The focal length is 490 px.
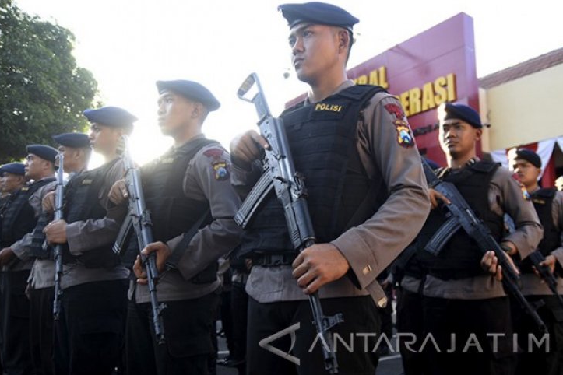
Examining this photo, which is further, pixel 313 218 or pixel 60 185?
pixel 60 185

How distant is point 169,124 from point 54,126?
12150 millimetres

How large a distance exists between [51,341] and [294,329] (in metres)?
3.26

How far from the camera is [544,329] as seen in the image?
3.40 metres

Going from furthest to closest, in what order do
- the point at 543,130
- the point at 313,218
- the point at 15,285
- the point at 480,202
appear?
the point at 543,130
the point at 15,285
the point at 480,202
the point at 313,218

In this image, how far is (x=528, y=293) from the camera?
13.6 ft

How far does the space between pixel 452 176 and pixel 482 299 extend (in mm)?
889

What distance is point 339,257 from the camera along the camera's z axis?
5.17ft

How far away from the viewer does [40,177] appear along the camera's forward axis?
5682 mm

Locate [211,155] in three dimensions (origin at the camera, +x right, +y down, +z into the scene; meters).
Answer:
(-0.41, -0.19, 2.90)

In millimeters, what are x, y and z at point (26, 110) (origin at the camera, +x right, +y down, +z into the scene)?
(-6664, -2022, 12796)

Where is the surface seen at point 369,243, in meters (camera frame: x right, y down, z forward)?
(0.29, 0.19, 1.64)

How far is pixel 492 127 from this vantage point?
1116 centimetres

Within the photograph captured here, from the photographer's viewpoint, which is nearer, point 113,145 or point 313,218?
point 313,218

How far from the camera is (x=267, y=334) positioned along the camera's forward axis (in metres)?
1.82

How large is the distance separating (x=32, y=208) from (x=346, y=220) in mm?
4723

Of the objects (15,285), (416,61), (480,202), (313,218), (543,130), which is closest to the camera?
(313,218)

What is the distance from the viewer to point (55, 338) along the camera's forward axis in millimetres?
3702

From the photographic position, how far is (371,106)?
6.26ft

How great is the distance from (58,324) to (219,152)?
193cm

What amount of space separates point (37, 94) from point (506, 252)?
520 inches

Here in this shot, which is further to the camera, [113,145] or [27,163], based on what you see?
[27,163]

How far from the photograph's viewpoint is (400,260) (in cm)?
375
